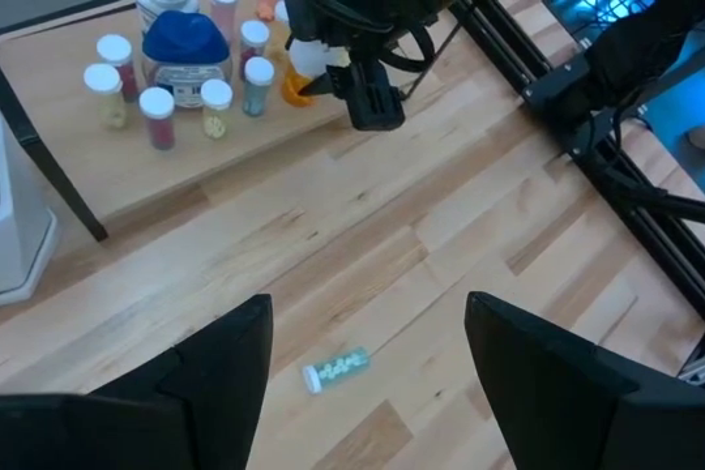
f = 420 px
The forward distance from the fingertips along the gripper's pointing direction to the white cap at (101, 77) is 0.264 m.
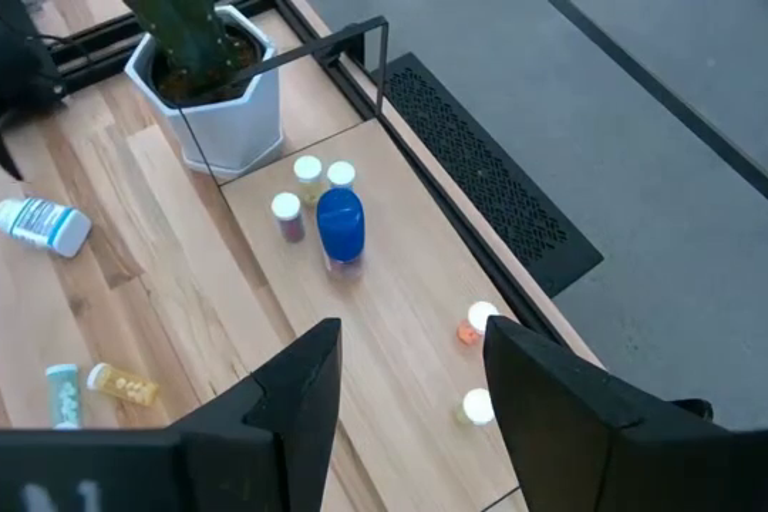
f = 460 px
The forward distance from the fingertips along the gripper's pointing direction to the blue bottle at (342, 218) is 0.282 m.
